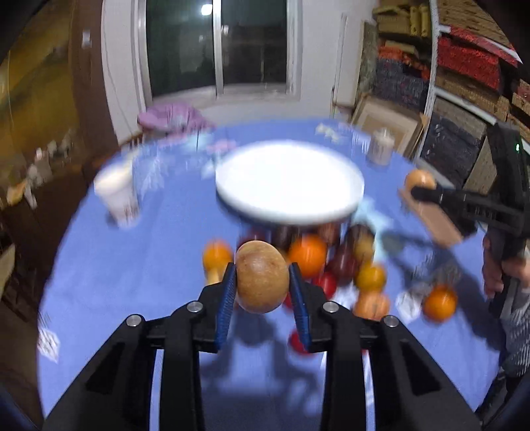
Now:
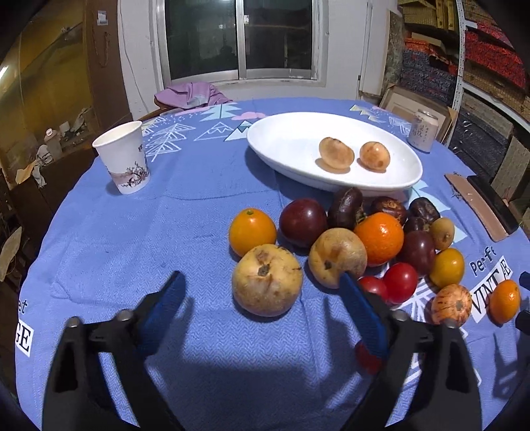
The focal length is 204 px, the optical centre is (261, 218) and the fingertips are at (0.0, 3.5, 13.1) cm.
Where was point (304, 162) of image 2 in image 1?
[261, 198]
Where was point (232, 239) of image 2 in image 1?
[204, 264]
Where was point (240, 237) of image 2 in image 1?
[208, 263]
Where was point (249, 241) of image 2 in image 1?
[214, 266]
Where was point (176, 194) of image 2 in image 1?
[163, 227]
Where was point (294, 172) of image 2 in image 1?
[251, 209]
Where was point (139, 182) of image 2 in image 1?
[133, 216]
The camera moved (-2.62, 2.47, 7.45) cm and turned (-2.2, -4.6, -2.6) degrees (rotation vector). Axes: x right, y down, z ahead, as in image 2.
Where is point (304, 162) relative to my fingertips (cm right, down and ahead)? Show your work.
Same point in image 1: (261, 198)
Lens distortion: too large to triangulate
Estimated depth ≈ 25.8 cm
Right of the camera ≈ 5.6 cm
Down from the camera ≈ -7.4 cm
Offset = (right, down, depth) - fingertips = (5.6, -7.4, 25.8) - (0.0, 3.5, 13.1) = (5.6, -10.9, 12.7) cm
Between the fingers? no
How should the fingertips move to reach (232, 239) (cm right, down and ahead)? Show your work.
Same point in image 1: (204, 264)
Lens distortion: too large to triangulate
Estimated depth ≈ 15.0 cm
Right of the camera = (x - centre x) × depth / focal length = (232 - 261) × 15.0 / 204 = -2.1 cm
Down from the camera = (y - centre y) × depth / focal length = (239 - 218) × 15.0 / 204 = 1.5 cm
Offset = (right, down, depth) - fingertips = (-2.1, 1.5, 15.0) - (0.0, 3.5, 13.1) = (-2.1, -2.0, 1.9) cm
Between the fingers? no
